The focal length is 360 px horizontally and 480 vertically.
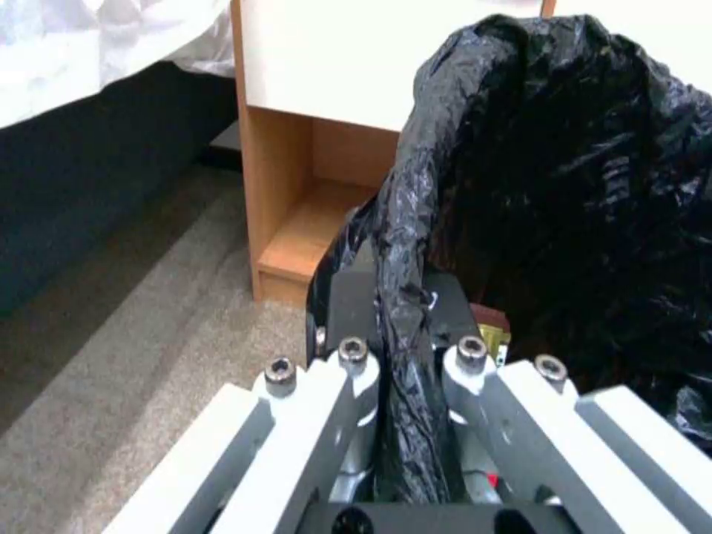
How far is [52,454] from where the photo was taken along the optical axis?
46.1cm

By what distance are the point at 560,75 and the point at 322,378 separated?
0.13 metres

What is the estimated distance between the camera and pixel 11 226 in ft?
1.10

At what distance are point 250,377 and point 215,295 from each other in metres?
0.18

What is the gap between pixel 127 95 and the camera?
44.6 centimetres

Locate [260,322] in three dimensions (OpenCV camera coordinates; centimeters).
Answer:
(-16.7, 7.3, 63.6)

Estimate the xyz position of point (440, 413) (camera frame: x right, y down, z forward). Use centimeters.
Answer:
(2.1, 2.7, 9.0)

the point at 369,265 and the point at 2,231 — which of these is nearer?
the point at 369,265

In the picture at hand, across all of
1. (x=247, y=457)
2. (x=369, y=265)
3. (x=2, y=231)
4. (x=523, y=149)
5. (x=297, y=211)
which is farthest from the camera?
(x=297, y=211)

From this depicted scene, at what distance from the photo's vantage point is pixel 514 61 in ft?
0.44

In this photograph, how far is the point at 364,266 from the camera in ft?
0.40

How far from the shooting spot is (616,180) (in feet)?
0.59

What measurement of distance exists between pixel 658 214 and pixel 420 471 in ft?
0.58

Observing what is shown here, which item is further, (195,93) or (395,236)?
(195,93)

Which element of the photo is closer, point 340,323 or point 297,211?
point 340,323

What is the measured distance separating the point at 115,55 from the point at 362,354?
0.37 meters

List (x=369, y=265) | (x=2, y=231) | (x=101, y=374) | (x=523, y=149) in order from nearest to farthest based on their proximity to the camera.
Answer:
(x=369, y=265)
(x=523, y=149)
(x=2, y=231)
(x=101, y=374)

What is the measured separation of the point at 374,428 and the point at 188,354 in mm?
563

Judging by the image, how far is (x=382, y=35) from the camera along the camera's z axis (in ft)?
1.40

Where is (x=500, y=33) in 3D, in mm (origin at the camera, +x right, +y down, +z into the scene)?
(52, -63, 128)

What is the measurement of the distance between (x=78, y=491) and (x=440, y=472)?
0.53 m

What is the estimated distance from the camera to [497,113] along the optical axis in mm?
144

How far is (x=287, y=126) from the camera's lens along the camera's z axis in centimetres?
66.4
